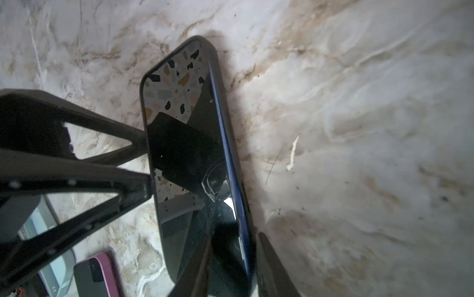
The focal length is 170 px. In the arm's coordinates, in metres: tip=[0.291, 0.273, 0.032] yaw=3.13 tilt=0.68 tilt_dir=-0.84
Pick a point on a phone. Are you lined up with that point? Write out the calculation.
Phone: pixel (184, 154)
Spot straight below the gripper: (232, 242)
Gap right in the picture ≈ -0.035 m
Gap up in the picture ≈ 0.046 m
Picture right, in the arm's axes = (cos(yaw), sin(yaw)) = (cos(3.13), sin(3.13)) = (-1.000, 0.012)
Picture up, in the arm's axes = (-sin(yaw), cos(yaw)) = (-0.012, -1.000)
Move = gap right * picture right + gap up * picture up = -0.035 * (-1.000, 0.012) + 0.046 * (-0.012, -1.000) = (0.034, -0.046) m
Goal = tip + move = (0.291, 0.273) + (0.034, -0.046) = (0.325, 0.227) m
Distance to move = sqrt(0.034^2 + (-0.046)^2) = 0.057 m
Lined up (within 0.02 m)? 0.057 >= 0.02, so no
